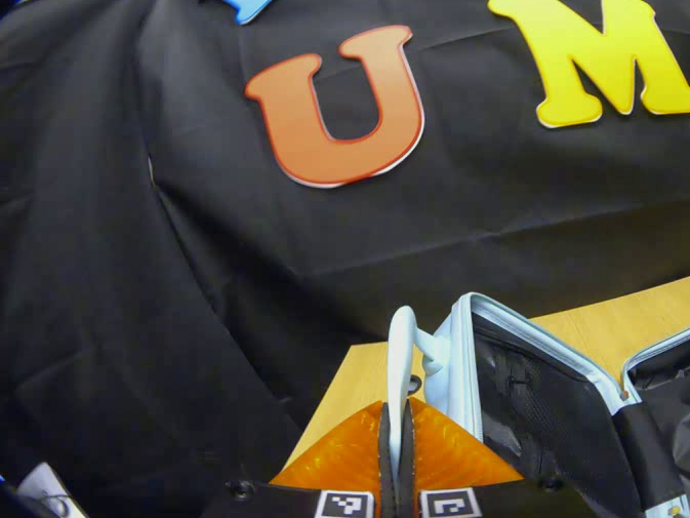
Is pixel <159, 301> nearer than 0.4 metres to the camera or not? Write 1 for yes and 0 for no. 0
the depth at pixel <587, 324>? ~0.421 metres.
How far is pixel <492, 164> from where the picture was taken? ~0.445 metres.
Straight-line distance, pixel <492, 164> to pixel <159, 301>? ~0.632 metres.
I want to know how far pixel <618, 217> is from the camera. ~0.389 metres.
From where this photo was taken, how far away is pixel <567, 287>? ~0.471 metres.
how about pixel <215, 372>, is it farther than 0.3 metres from the camera
Write 1 for yes and 0 for no. 1
What's the camera's distance to pixel <225, 335>? ~0.610 metres.
